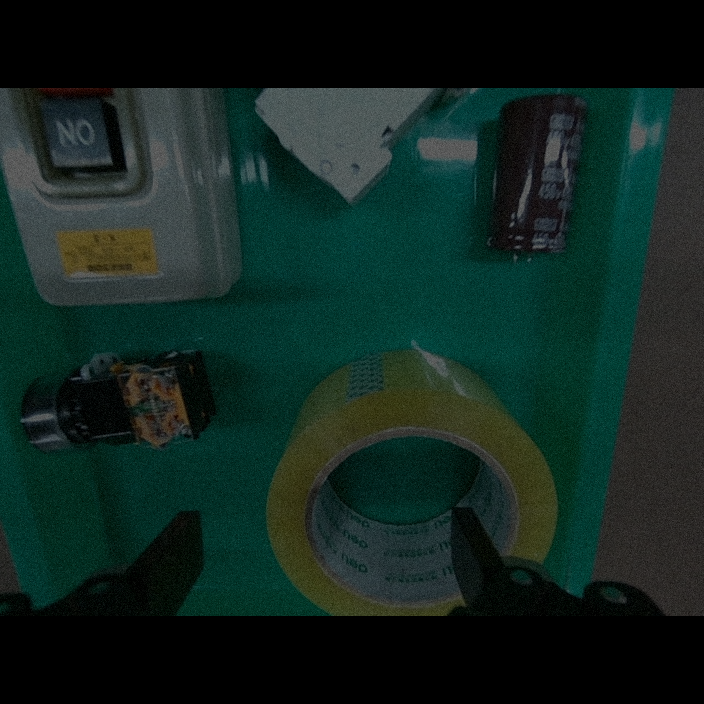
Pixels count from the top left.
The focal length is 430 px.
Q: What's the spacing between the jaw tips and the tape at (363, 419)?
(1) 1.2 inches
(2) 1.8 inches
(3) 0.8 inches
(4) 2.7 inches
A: (2) 1.8 inches
